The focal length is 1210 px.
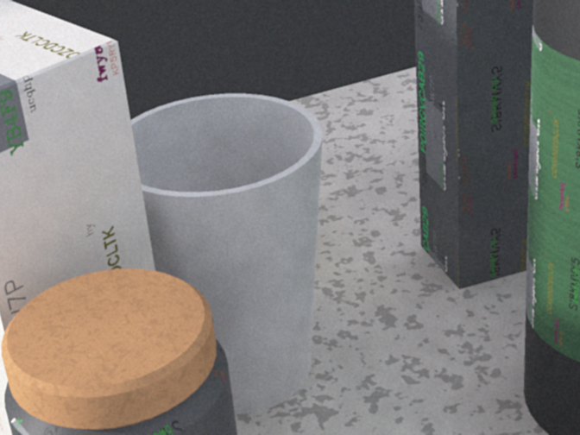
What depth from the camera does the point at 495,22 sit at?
46.7 centimetres

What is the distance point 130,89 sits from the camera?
2.967 feet

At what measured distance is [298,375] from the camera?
470 mm

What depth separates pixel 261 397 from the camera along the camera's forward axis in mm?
463

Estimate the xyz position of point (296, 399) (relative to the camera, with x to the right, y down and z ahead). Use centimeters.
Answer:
(0.3, 7.1, 47.1)

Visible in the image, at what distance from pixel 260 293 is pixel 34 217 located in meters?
0.095

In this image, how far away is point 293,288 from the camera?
0.442m

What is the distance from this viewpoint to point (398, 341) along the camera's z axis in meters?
0.498

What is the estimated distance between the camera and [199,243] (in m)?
0.415

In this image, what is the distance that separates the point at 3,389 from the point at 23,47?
11.4 centimetres

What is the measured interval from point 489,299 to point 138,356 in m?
0.223

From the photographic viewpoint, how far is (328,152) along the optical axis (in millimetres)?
643

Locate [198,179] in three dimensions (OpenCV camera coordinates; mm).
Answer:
(-36, -15, 479)

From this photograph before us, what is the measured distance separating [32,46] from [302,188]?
106mm

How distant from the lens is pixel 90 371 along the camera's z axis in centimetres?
33.0

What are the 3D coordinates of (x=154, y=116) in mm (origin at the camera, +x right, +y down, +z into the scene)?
(-51, -39, 461)
